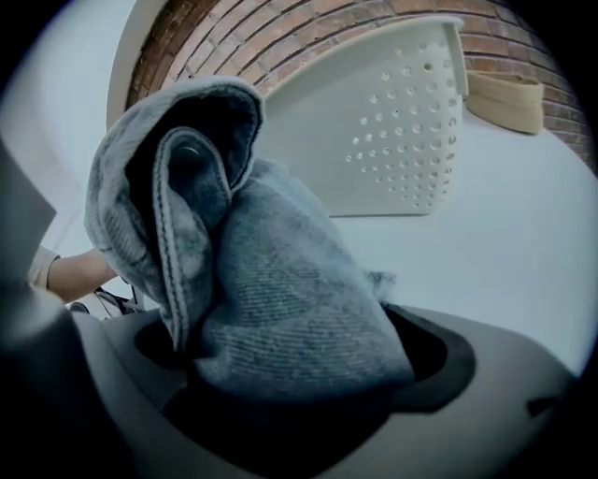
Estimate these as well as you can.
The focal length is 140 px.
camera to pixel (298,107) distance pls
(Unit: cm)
21.4 centimetres
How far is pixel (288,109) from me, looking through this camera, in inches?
8.7 inches
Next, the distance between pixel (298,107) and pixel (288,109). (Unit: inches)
0.9 inches
